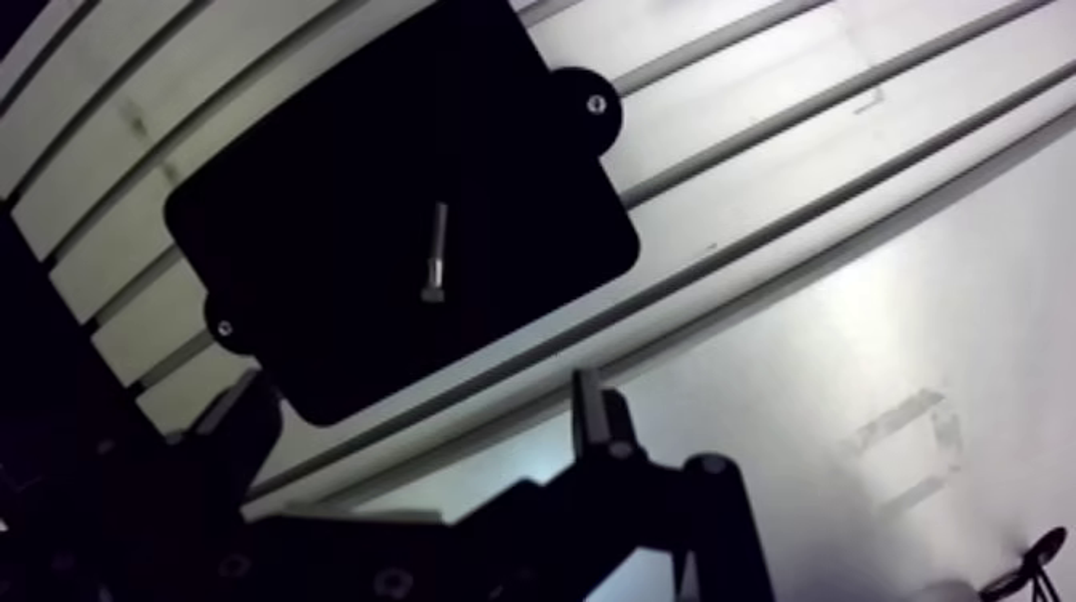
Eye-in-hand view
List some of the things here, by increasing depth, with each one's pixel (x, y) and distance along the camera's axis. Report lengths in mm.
silver metal bolt: [234, 565], 82 mm
silver metal bolt: [711, 463], 118 mm
silver metal bolt: [433, 293], 284 mm

